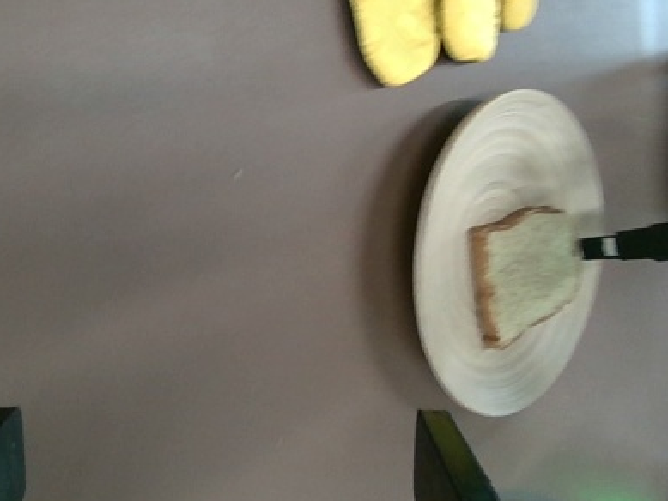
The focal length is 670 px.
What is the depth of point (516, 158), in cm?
64.2
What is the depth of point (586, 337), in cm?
78.7
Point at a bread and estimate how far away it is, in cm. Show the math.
Location: (524, 263)
Edge pixels: (518, 212), (533, 324)
Size in the image = √((533 - 518)² + (324 - 212)²) = 113 px
Real size ≈ 11.4 cm
Distance from the camera = focal length · real size / size in the image = 670 · 11.4 / 113 = 67.6 cm
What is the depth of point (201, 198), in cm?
44.5
